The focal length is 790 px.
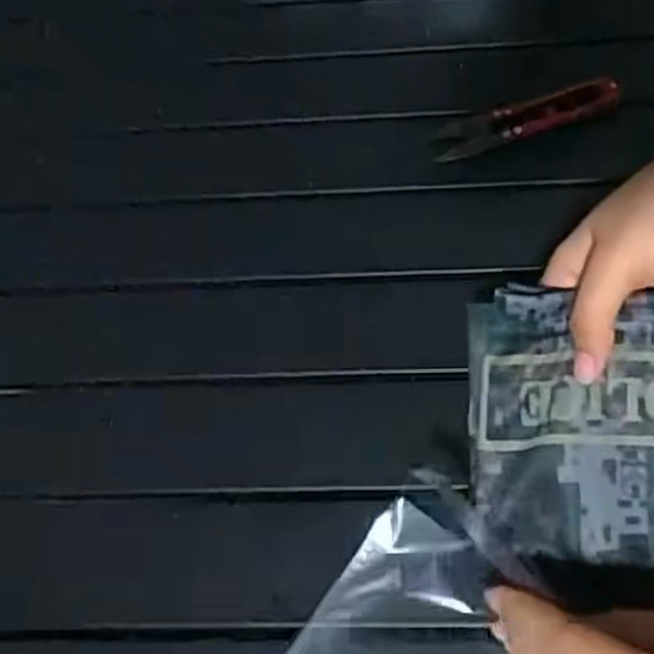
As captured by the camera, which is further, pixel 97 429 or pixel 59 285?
pixel 59 285

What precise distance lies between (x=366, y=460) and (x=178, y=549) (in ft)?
0.304

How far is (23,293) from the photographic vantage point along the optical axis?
487 millimetres

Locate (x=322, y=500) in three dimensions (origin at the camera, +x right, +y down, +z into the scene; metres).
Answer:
(0.002, 0.079, 0.388)

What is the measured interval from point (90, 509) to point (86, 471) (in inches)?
0.81

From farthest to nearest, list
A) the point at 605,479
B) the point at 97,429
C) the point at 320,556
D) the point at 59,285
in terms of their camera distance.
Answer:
the point at 59,285 → the point at 97,429 → the point at 320,556 → the point at 605,479

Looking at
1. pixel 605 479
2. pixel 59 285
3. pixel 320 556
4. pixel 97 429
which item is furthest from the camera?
pixel 59 285

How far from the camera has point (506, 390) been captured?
1.061ft

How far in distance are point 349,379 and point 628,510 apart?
0.501ft

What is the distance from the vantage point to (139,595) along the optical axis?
392 millimetres

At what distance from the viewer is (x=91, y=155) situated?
0.530 m

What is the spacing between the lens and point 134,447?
42.7 centimetres

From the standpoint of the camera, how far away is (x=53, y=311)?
480 millimetres

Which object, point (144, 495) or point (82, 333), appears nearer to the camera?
point (144, 495)

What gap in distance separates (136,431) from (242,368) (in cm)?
5.9

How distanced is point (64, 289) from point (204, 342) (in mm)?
96

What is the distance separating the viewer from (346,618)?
1.172ft

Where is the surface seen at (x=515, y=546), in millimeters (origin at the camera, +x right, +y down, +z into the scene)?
(79, 88, 325)

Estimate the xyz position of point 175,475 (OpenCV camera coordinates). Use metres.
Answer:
(-0.068, 0.068, 0.414)

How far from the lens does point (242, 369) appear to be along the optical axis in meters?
0.432

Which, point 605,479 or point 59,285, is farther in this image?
point 59,285

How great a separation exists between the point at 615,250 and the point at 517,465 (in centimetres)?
9.7

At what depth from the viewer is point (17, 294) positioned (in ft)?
1.598
